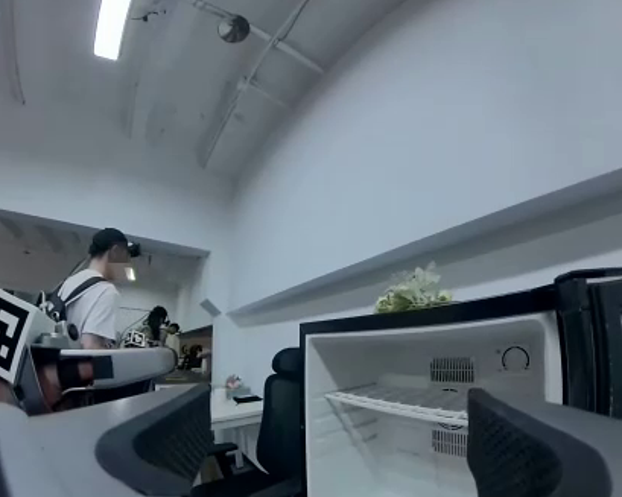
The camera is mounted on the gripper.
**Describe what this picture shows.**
A gripper faces an open, empty-looking small fridge with pale flowers on top, in a white room with a black office chair, a desk and a few people in the background.

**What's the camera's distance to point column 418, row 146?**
799 millimeters.

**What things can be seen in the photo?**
Open fridge, flowers, office chair, white desk, people, ceiling light, gripper

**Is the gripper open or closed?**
Open

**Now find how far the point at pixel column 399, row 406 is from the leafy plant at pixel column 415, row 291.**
229 millimeters.

